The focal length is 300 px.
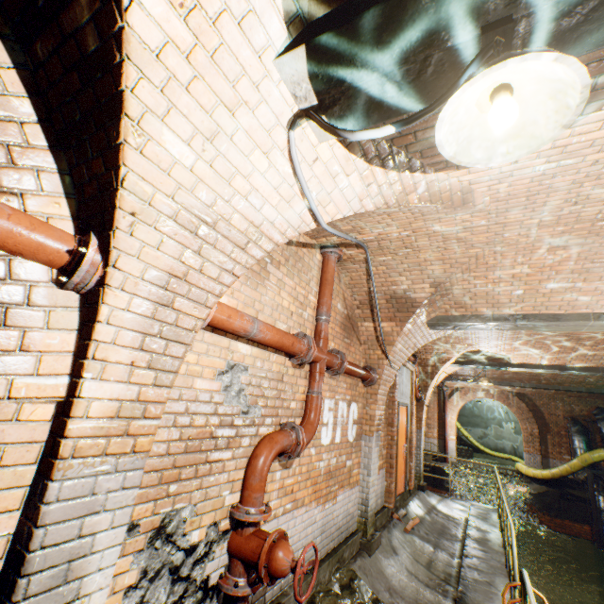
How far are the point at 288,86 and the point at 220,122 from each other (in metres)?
0.43

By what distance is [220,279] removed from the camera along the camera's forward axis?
2.08 m

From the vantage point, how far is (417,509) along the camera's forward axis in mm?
7762

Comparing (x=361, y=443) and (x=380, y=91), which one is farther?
(x=361, y=443)

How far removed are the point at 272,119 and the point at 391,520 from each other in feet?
25.0

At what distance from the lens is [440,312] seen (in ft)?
17.9

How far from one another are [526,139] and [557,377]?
45.3 feet

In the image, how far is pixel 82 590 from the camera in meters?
1.48

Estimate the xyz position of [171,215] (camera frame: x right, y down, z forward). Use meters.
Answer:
(-0.73, -0.48, 1.68)

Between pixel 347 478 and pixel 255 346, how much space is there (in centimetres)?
330

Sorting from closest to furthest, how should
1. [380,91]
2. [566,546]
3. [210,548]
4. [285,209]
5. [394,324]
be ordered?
[380,91], [285,209], [210,548], [394,324], [566,546]

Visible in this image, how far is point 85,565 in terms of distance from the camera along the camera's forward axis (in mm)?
1494

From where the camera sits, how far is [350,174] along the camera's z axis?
7.52ft

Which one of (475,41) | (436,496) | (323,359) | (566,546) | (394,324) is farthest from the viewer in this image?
(566,546)

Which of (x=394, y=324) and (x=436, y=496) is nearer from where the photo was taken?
(x=394, y=324)

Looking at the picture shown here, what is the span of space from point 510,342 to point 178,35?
909 cm

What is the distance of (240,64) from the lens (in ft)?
4.87

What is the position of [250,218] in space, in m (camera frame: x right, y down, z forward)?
(-0.35, -0.57, 2.05)

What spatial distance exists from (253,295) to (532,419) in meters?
18.9

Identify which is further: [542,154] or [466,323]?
[466,323]

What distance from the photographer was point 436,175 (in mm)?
2588

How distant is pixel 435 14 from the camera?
127 centimetres

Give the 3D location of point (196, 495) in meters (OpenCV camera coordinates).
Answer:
(-0.81, 1.49, 2.32)
